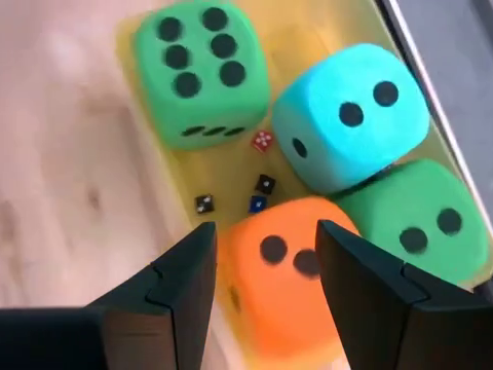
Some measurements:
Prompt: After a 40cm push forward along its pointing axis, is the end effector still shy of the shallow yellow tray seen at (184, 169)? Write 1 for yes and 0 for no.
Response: 0

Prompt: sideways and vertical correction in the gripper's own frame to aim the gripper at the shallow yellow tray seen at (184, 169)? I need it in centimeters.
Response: You'd move 5.9cm to the left and 2.9cm down.

